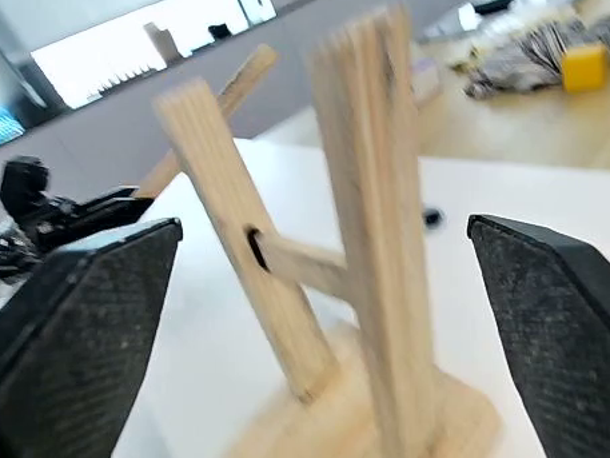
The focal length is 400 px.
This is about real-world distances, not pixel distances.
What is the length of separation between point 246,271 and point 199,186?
2.46 inches

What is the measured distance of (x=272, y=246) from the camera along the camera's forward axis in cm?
24.5

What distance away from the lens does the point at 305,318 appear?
291mm

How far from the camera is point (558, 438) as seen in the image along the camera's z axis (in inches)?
2.67

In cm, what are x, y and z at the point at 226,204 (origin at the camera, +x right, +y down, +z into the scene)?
(-5.0, -1.6, 25.8)

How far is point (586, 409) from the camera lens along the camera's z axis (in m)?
0.060

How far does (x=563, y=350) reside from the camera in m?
0.065

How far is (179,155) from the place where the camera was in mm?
250

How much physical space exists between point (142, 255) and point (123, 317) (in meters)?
0.014

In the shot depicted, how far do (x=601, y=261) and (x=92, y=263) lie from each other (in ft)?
0.275

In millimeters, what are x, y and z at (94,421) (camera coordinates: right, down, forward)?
(-34, 31, 68)

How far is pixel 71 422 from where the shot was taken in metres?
0.063

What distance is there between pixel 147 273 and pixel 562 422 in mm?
81

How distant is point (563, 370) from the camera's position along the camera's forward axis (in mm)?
65

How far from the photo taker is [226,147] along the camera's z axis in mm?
255

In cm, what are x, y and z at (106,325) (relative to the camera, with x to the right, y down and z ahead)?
(-3.4, 1.6, 7.0)
